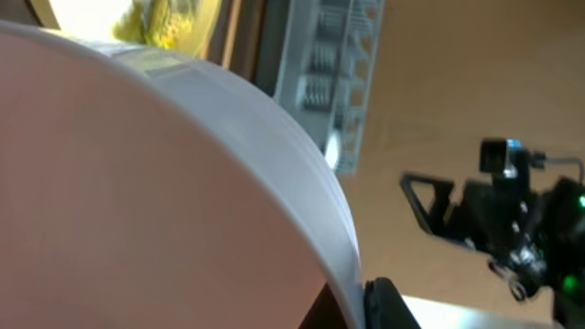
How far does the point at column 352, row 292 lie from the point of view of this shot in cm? 7.5 cm.
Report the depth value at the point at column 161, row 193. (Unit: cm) 13.3 cm.
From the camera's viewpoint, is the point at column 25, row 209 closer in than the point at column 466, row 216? Yes.
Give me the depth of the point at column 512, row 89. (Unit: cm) 99.8 cm.
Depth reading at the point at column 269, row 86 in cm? 53.6 cm.
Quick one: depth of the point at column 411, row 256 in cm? 108.2 cm.
